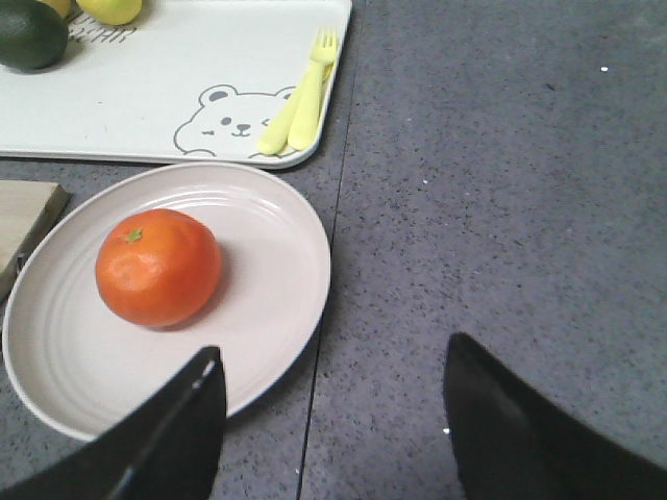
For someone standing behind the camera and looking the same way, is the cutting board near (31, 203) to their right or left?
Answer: left
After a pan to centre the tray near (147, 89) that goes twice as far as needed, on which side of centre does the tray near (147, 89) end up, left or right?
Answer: right
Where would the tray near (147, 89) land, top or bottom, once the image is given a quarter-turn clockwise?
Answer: top
